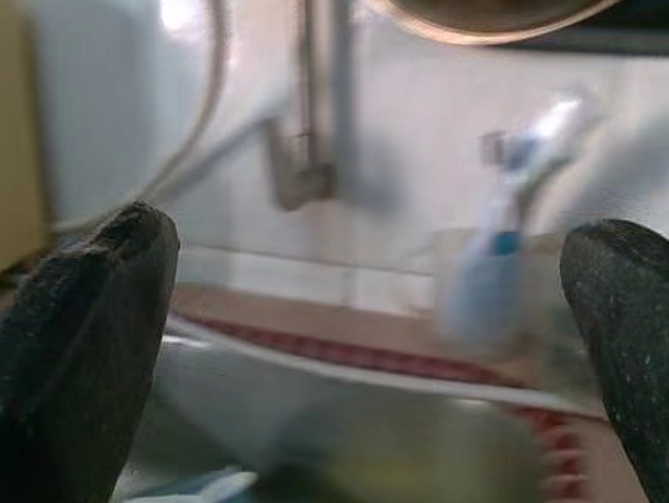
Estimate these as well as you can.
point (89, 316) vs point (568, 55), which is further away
Point (568, 55)

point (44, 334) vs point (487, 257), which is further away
Point (487, 257)

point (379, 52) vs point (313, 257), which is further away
Point (313, 257)

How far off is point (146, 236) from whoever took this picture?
Around 8.5 centimetres

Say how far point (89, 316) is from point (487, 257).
Around 35.5 centimetres

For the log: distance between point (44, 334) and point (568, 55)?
Around 42.1 centimetres

